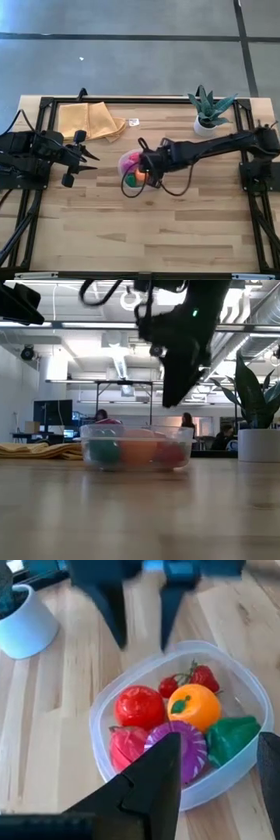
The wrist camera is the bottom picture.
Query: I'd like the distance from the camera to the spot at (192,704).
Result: roughly 311 mm
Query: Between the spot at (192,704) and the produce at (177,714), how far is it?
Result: roughly 17 mm
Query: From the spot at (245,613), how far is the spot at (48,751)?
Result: roughly 310 mm
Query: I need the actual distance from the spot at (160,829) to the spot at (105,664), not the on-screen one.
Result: roughly 420 mm
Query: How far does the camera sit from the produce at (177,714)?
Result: roughly 311 mm
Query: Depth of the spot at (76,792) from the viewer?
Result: roughly 371 mm
